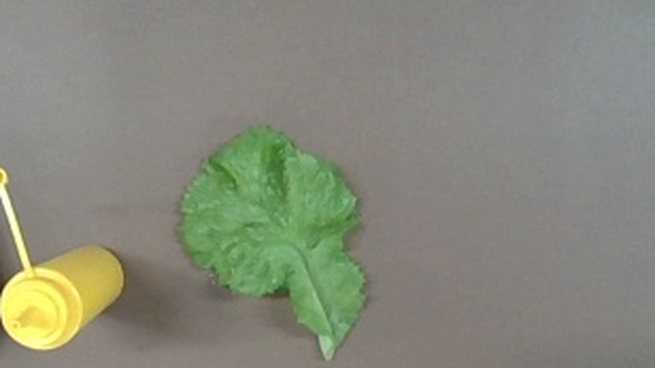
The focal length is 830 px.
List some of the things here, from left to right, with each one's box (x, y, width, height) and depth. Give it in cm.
- yellow toy cup: [0, 247, 123, 104], 45.5 cm
- green lettuce leaf: [181, 126, 185, 233], 57.8 cm

